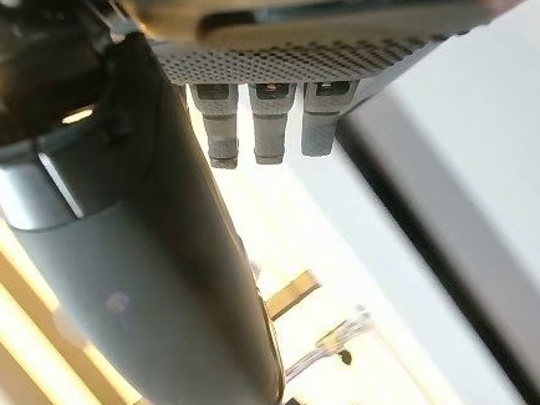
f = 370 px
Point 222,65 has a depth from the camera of 8 centimeters.
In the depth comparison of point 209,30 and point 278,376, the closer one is point 209,30.
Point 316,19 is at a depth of 6 centimeters.
